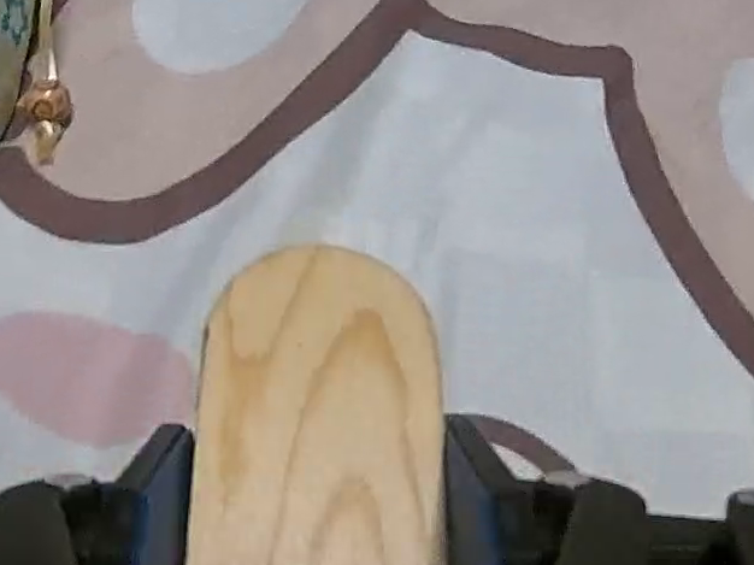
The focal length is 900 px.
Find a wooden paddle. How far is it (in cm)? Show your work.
Position in the image: (314, 457)
Edge pixels: (195, 460), (441, 470)
Size in pixels = sqrt((441 - 195)^2 + (470 - 460)^2) = 246 px
Physical size ≈ 3.5 cm
Distance = focal length * physical size / size in pixels = 900 * 3.5 / 246 = 12.8 cm
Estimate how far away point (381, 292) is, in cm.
14.2
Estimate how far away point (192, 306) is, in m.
0.190
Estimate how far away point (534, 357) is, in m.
0.192
